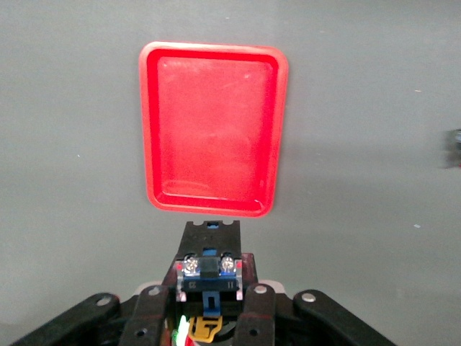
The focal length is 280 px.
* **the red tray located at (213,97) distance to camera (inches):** 21.1
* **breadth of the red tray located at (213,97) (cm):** 26.6
